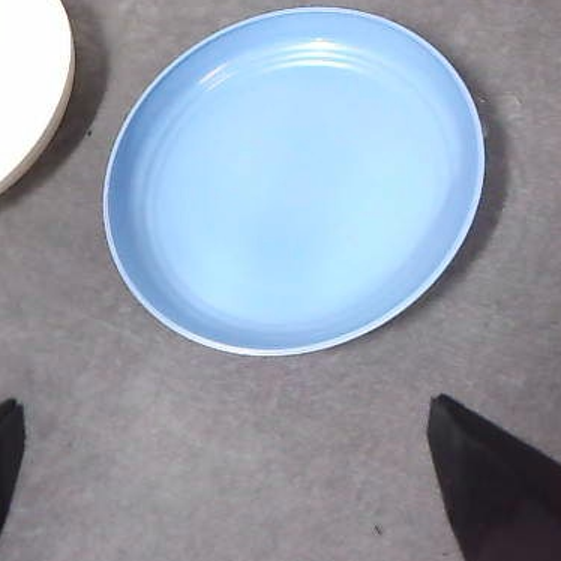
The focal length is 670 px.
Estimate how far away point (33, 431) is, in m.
0.365
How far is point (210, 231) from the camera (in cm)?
37.1
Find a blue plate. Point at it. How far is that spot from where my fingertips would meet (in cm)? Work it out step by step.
Where the fingertips would meet: at (231, 419), depth ≈ 12.3 cm
Blue plate: at (293, 183), depth ≈ 36.8 cm
Forward = object depth − fingertip depth = 36.8 − 12.3 = 24.5 cm
Right of the fingertips ≈ 3.5 cm
Down from the fingertips ≈ -7.0 cm
Distance = √(forward² + right² + down²) = √(24.5² + 3.5² + (-7.0)²) = 25.7 cm
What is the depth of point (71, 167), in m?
0.424
